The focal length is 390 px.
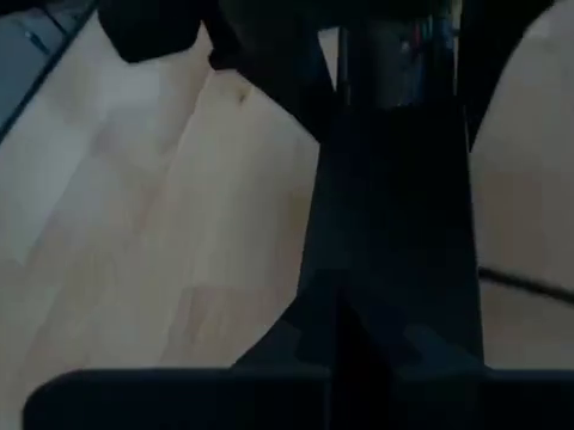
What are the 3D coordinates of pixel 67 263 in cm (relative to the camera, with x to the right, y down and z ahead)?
(-11.8, 2.6, 20.9)

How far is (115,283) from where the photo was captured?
190 millimetres

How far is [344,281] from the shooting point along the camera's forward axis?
0.095 metres

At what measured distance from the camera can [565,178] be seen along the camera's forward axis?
144mm

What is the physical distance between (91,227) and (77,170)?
5.5 centimetres

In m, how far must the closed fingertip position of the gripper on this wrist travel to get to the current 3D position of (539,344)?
0.074

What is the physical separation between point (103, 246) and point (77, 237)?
23 millimetres

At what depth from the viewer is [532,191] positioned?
14.6cm

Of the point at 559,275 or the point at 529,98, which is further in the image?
the point at 529,98

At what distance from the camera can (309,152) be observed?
0.199m

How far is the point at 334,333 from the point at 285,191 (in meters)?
0.125

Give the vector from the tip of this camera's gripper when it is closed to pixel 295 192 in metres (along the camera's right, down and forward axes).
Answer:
(-0.008, -0.030, 0.078)

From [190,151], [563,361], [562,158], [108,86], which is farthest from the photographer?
[108,86]

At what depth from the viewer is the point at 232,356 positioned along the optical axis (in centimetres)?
15.4

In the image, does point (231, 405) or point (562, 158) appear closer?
point (231, 405)

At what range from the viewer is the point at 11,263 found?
22.4 cm

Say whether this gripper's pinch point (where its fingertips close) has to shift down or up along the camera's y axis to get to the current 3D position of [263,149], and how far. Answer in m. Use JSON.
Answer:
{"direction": "up", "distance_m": 0.054}

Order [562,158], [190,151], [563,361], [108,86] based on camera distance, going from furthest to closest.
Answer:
1. [108,86]
2. [190,151]
3. [562,158]
4. [563,361]

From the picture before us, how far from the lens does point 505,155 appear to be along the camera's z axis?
0.159 metres

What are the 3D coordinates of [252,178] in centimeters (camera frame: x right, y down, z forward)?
(-1.7, -1.9, 19.8)

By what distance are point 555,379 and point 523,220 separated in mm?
126

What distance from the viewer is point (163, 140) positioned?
235mm

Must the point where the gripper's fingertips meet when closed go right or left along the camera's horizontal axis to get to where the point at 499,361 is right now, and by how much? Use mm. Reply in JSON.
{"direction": "right", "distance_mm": 57}

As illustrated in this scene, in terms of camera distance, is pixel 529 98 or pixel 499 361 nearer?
pixel 499 361

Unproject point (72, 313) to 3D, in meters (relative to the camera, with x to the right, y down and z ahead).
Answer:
(-0.105, 0.048, 0.190)

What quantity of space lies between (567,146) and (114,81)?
0.953 feet

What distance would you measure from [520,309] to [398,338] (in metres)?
0.088
